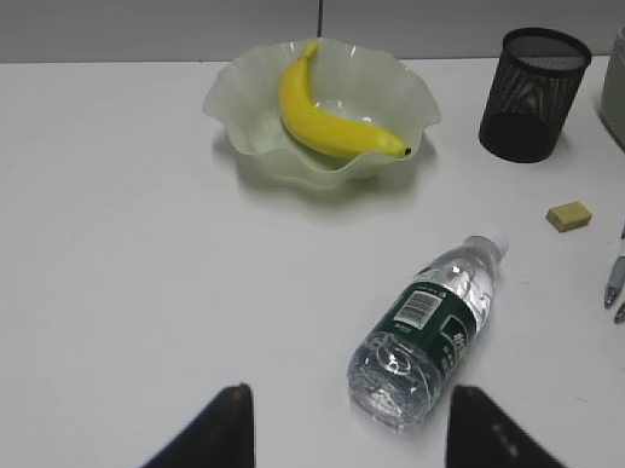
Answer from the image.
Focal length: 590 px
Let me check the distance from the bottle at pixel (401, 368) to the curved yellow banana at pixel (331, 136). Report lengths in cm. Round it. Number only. 25
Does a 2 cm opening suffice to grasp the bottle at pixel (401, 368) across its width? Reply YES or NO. NO.
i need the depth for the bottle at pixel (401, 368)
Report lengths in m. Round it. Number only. 0.36
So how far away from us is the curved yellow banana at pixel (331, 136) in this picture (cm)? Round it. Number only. 53
